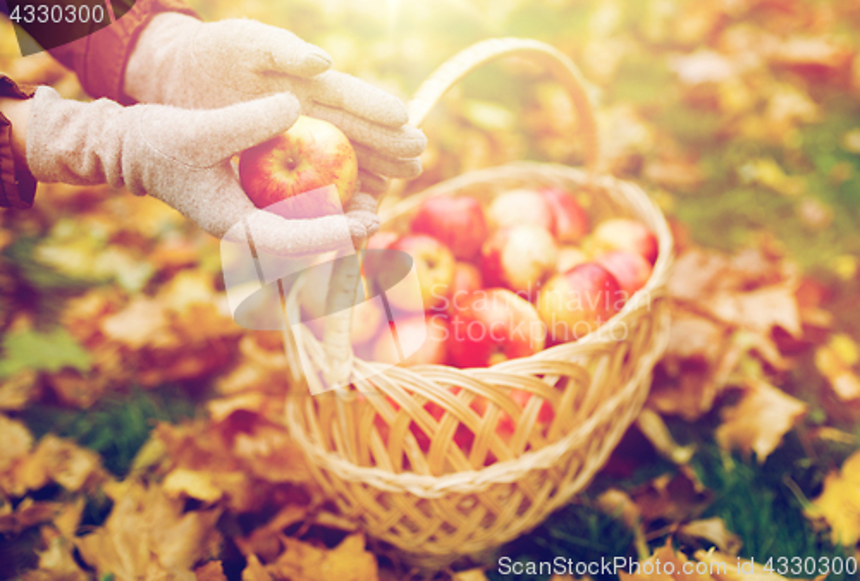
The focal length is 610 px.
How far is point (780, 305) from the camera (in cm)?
67.9
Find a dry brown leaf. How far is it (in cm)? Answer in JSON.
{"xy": [759, 420], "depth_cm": 61.1}
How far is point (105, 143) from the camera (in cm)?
38.9
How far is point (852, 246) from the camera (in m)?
0.830
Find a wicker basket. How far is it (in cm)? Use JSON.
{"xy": [559, 375], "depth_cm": 48.7}
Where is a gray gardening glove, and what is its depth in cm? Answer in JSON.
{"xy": [179, 162], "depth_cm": 37.9}
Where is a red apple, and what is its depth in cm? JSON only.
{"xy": [301, 171], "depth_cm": 40.3}
